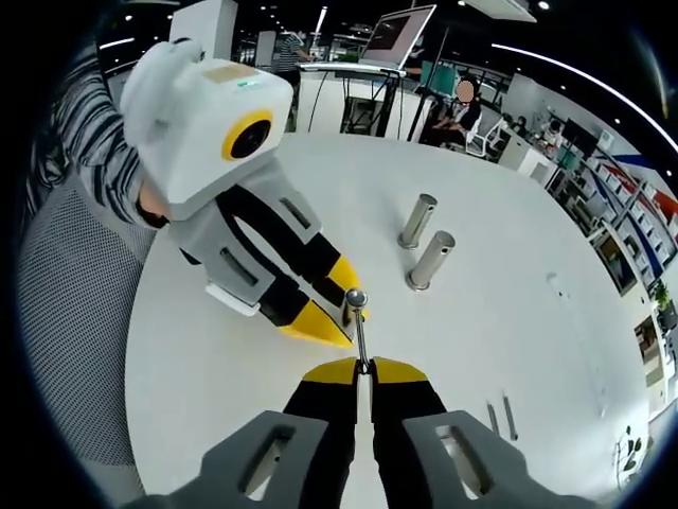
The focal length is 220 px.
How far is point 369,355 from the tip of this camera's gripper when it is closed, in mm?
44

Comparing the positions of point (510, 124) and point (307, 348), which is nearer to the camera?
point (307, 348)

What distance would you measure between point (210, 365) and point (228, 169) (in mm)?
142

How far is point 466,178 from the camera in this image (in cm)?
43.5

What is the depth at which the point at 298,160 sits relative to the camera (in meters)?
0.34

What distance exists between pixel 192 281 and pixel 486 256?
355 mm

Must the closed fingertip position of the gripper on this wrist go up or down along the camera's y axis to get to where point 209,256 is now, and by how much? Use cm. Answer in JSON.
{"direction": "up", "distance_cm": 6.4}

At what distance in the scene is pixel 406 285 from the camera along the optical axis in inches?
8.56

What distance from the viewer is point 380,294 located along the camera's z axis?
0.21 meters

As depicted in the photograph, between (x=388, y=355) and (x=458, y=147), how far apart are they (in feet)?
7.80

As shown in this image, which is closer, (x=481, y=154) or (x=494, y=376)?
(x=494, y=376)

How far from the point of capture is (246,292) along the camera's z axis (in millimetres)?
105

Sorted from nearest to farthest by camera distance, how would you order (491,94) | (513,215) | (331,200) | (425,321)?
(425,321) < (331,200) < (513,215) < (491,94)

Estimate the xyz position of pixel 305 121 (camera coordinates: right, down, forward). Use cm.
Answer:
(-41.2, -120.9, 166.3)

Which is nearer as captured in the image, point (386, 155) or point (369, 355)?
point (369, 355)

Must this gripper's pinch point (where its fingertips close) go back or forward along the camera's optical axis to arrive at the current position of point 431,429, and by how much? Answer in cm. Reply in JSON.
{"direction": "back", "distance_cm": 7.9}

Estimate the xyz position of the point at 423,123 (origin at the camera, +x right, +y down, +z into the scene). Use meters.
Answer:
(0.656, -1.267, 1.737)

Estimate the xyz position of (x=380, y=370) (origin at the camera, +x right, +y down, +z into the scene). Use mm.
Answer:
(13, 52, 96)

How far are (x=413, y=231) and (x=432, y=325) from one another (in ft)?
0.33

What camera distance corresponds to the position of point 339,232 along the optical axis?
9.75 inches

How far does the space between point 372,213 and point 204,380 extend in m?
0.26

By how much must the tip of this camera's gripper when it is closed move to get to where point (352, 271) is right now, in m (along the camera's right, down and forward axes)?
(-0.004, -0.054, 0.026)

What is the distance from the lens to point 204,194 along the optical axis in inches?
3.38

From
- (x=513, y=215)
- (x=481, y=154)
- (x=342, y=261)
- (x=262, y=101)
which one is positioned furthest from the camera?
(x=481, y=154)

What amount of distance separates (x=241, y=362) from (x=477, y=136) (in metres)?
2.52

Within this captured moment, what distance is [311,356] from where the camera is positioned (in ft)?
0.52

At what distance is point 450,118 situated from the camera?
1757mm
